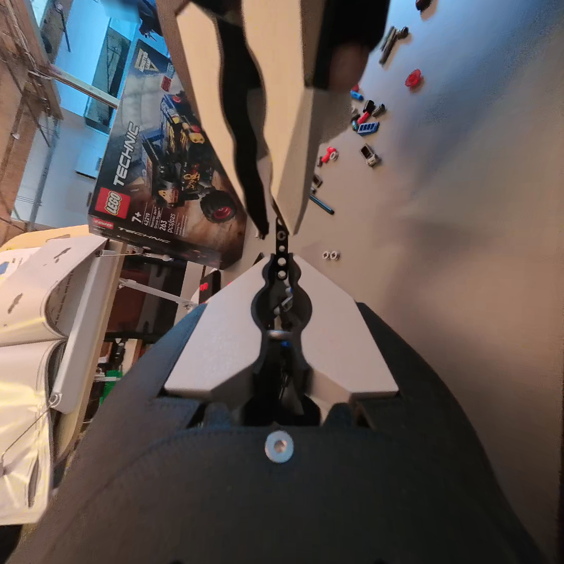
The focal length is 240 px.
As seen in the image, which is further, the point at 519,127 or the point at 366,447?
the point at 519,127

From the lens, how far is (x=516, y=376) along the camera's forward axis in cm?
10.5

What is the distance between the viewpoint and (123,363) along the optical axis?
1.883 metres

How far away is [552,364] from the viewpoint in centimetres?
9.8

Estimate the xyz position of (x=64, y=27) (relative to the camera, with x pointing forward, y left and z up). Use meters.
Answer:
(4.683, 4.305, 5.038)

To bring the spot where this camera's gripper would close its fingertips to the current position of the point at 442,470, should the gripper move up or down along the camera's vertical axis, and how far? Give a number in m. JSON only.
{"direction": "down", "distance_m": 0.052}

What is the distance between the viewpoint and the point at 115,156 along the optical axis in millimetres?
283

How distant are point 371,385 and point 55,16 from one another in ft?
26.617

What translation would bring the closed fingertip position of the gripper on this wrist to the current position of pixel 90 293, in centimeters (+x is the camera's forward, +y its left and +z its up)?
(16.3, 25.5, -3.1)

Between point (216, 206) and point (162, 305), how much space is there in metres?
1.239

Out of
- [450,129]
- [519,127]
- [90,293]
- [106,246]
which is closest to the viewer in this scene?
[519,127]

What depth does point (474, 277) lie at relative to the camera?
125mm

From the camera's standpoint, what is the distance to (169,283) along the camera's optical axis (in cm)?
140.6

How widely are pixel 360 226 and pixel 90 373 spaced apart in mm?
360

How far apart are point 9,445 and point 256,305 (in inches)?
14.64

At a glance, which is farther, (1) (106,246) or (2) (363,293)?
(1) (106,246)

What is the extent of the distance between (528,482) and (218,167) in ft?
1.379

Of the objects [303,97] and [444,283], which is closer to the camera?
[303,97]

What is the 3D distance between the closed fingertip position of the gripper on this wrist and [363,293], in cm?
7.1

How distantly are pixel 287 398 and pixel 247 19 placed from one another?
24.3cm

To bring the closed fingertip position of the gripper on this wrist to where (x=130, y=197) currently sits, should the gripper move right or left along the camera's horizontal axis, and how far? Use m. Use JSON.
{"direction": "left", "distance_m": 0.184}

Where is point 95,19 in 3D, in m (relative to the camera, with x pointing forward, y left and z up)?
(4.823, 3.799, 5.356)

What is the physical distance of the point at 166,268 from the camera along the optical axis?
4.545ft

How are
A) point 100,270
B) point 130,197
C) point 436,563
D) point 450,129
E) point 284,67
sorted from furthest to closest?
point 100,270 > point 130,197 > point 450,129 > point 284,67 > point 436,563

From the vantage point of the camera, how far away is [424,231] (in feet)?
0.495

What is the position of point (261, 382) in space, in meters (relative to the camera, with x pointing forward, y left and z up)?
(0.199, 0.017, -0.085)

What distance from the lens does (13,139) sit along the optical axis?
16.299 feet
